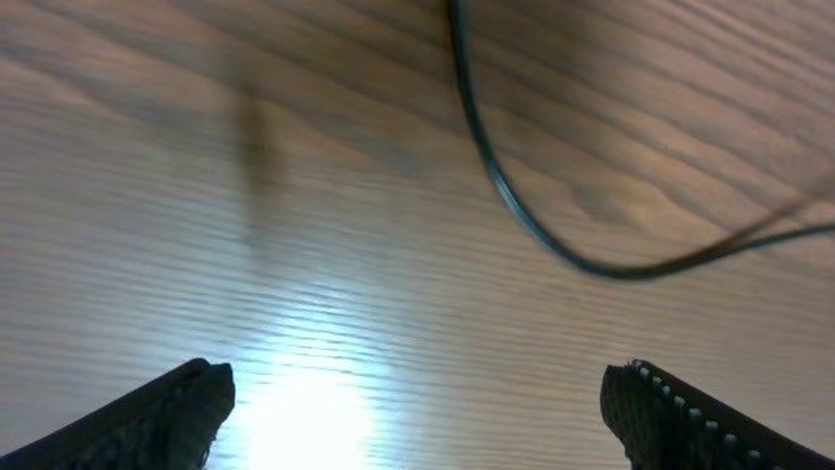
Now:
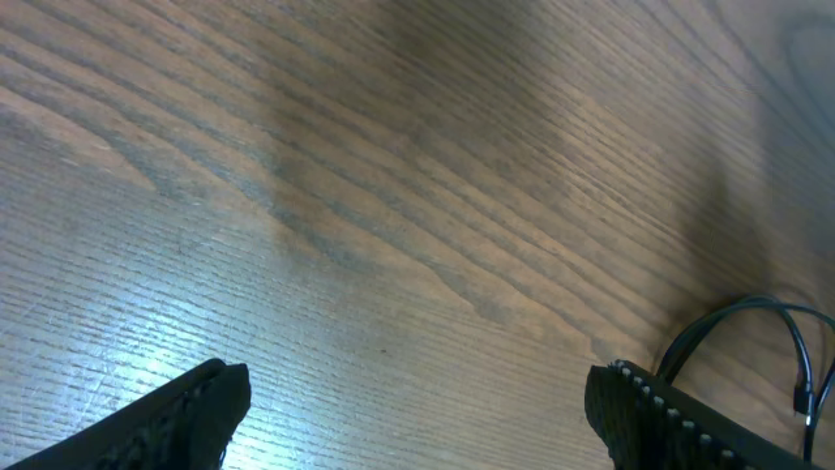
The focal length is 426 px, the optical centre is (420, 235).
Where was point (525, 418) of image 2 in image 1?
[483, 309]
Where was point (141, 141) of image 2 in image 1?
out of view
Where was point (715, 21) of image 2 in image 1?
out of view
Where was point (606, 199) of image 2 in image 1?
out of view
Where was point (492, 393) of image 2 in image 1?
[426, 280]
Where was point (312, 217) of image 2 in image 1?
[70, 51]
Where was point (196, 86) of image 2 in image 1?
out of view
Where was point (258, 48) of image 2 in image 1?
out of view
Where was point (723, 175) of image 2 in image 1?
out of view
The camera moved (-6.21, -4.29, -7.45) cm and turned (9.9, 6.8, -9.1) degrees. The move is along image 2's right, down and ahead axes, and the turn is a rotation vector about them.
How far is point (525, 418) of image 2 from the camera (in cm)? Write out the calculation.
In image 1: (483, 309)
Lens distortion: small
Corrected for the turn = (483, 309) rotated by (-9.9, -6.8, 9.1) degrees = (415, 392)
Shift in x = 415 - 525 = -110 px
Pixels from centre = 415 - 420 = -5 px
Depth = (focal length * move right - pixels from centre * move ahead) / shift = (426 * (-6.21) - (-5) * (-7.45)) / (-110) = (-2645.46 - 37.25) / (-110) = -2682.71 / (-110) = 24.4 cm
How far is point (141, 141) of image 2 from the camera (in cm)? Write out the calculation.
In image 1: out of view, so can't triangulate
Depth ~ 17.5 cm
